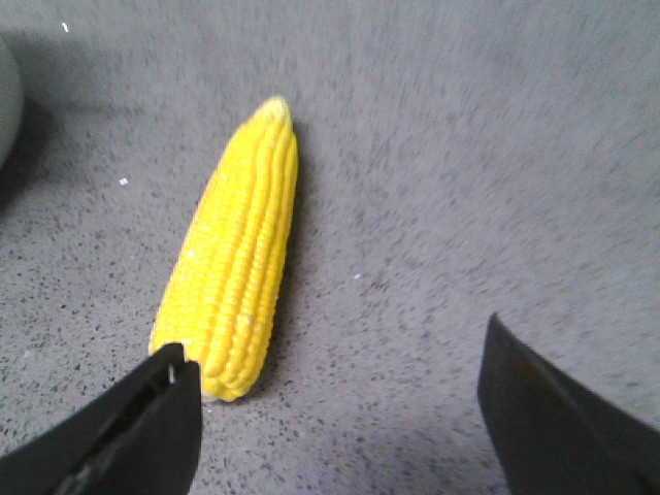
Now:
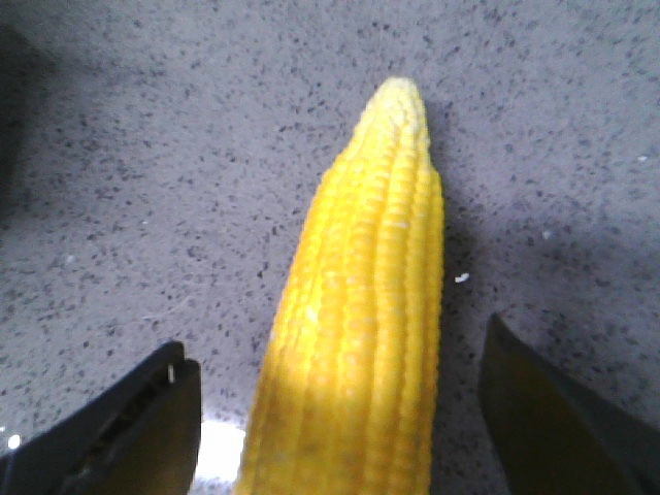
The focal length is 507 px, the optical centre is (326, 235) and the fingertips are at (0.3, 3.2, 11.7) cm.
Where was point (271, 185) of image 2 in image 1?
[205, 161]
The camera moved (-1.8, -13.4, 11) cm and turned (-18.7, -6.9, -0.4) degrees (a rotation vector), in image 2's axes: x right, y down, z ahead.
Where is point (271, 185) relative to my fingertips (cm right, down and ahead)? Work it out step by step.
In image 1: (205, 161)
Lens distortion: small
Without the rotation = (205, 161) rotated by (18.7, 6.9, 0.4) degrees = (260, -20)
Disparity in y = -20 − 185 = -205 px
Pixels from centre = -20 − 235 = -255 px
Depth = (focal length × move down − pixels from centre × move ahead) / disparity = (507 × (-13.4) − (-255) × 11) / (-205) = (-6793.8 − (-2805)) / (-205) = -3988.8 / (-205) = 19.5 cm
Right of the camera = (x − centre x) × depth / focal length = (271 − 326) × 19.5 / 507 = -2.1 cm
Down from the camera = (y − centre y) × depth / focal length = (185 − 235) × 19.5 / 507 = -1.9 cm
From the fingertips = (right, down, depth) − fingertips = (-2.1, -1.9, 19.5) − (0.3, 3.2, 11.7) = (-2.4, -5.1, 7.8) cm
Between the fingers? no
